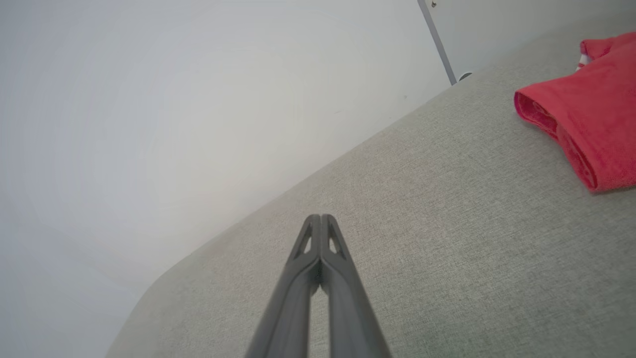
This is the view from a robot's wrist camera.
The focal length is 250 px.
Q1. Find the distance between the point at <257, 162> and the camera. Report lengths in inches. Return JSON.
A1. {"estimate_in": 25.1}

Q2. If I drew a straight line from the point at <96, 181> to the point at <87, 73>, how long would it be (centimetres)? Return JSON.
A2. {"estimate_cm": 28.7}

